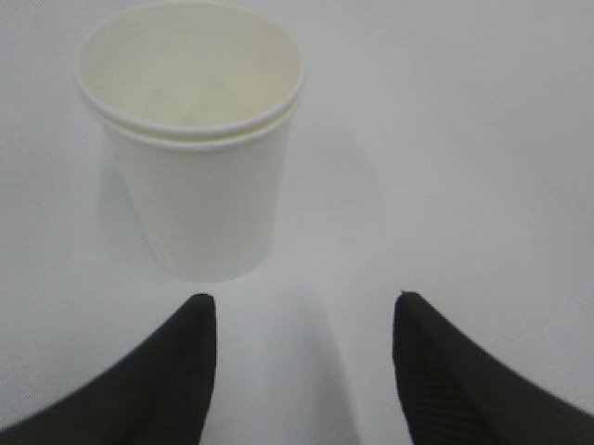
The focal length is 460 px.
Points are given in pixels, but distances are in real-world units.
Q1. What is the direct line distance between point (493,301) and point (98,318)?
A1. 14.8 cm

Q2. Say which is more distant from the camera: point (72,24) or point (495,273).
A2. point (72,24)

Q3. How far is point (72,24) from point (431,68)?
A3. 24.7 cm

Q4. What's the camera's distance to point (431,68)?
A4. 30.8 cm

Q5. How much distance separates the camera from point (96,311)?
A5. 16.7 cm

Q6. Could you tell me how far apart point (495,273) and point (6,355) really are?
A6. 18.3 cm

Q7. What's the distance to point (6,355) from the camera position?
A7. 15.3 cm

